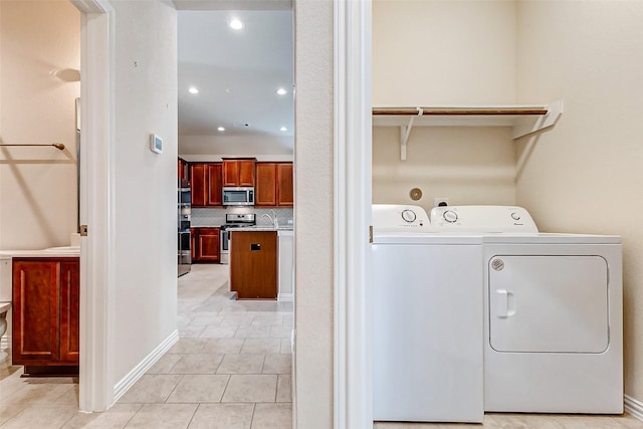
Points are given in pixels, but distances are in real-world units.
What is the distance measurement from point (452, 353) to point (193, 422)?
1.28 metres

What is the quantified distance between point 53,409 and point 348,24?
225cm

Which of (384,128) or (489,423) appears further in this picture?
(384,128)

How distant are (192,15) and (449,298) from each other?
3.25 m

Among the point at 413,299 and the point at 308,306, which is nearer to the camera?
the point at 308,306

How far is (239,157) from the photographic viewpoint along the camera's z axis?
7.34 meters

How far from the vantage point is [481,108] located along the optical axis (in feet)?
6.36

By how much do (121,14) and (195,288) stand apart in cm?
354

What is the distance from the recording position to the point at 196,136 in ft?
23.5

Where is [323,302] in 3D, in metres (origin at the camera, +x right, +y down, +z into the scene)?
(0.01, 0.31, 1.08)

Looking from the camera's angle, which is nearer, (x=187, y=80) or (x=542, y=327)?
(x=542, y=327)

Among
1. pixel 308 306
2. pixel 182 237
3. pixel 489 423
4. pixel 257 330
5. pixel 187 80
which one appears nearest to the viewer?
pixel 308 306

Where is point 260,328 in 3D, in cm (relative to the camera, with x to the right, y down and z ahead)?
(-55, 102, 281)

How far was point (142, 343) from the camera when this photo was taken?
1972 millimetres

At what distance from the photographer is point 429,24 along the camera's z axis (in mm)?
2197

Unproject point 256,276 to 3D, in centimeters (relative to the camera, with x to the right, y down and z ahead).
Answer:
(-80, 77, 386)

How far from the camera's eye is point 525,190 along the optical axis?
7.07 ft

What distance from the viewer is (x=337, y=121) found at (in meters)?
1.04

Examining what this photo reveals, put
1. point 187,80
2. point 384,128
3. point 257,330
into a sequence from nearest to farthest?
point 384,128
point 257,330
point 187,80

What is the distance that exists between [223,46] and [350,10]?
299 centimetres

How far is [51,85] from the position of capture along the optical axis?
7.66ft

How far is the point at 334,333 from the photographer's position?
106 centimetres

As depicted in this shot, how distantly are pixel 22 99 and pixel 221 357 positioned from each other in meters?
2.41
